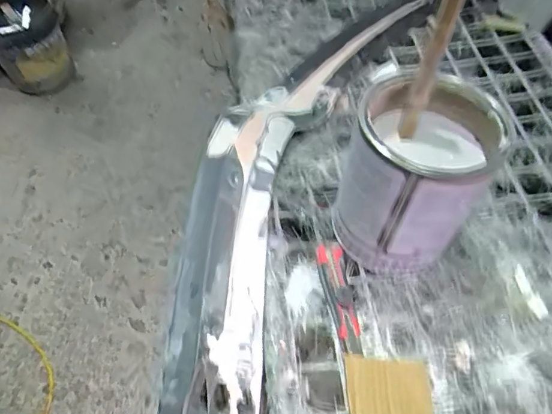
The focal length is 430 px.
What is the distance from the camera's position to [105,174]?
5.291 feet

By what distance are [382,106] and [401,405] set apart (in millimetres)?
349

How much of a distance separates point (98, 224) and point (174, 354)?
115.9 centimetres

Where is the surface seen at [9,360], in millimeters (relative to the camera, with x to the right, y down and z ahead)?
(-768, 441, 1245)

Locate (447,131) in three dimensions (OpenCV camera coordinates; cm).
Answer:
(21.6, -9.5, 54.2)

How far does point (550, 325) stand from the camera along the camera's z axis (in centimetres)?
54.1

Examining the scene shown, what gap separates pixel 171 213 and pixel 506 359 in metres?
1.183

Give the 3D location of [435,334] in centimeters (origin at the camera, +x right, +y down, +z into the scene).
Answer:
(19.8, 15.8, 53.7)

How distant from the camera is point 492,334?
533 millimetres

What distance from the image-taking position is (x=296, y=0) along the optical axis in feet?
3.150

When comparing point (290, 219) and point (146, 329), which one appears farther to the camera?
point (146, 329)

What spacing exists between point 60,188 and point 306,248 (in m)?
1.296

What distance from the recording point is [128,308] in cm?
133.2

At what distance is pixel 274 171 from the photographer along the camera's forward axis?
24.83 inches

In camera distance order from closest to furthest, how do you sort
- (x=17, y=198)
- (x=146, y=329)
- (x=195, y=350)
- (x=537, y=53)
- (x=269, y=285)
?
(x=195, y=350)
(x=269, y=285)
(x=537, y=53)
(x=146, y=329)
(x=17, y=198)

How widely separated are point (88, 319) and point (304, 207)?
0.981 m

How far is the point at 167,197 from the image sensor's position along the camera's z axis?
1.538 m

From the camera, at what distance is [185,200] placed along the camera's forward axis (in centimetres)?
152.0

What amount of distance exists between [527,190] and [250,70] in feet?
1.721

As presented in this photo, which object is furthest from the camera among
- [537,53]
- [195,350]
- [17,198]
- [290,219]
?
[17,198]

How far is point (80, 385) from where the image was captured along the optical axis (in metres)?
1.198

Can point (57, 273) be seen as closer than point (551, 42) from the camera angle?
No

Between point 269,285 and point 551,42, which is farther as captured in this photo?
point 551,42
